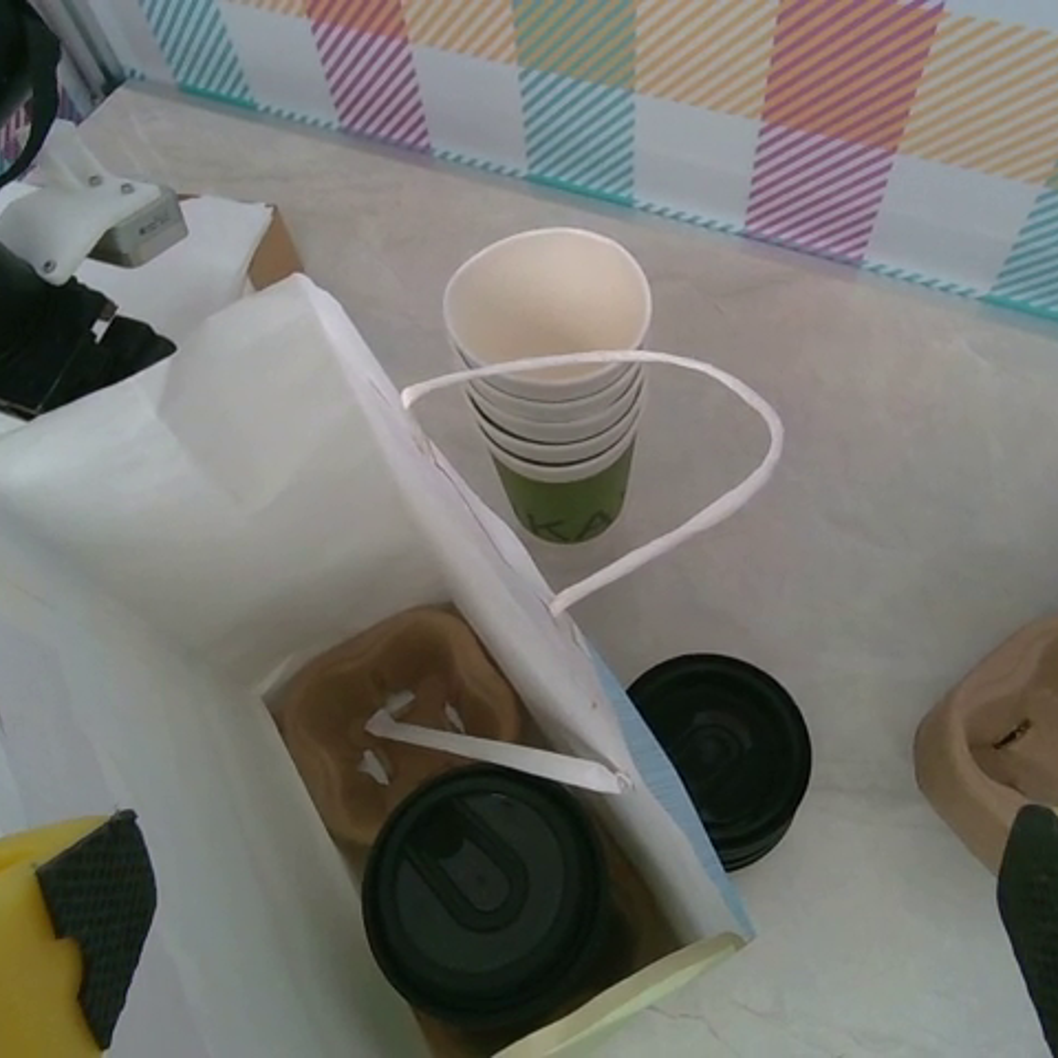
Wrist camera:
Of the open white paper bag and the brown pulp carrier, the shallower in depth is the open white paper bag.
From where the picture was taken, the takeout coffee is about 300 mm away.
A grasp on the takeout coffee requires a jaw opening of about 85 mm.
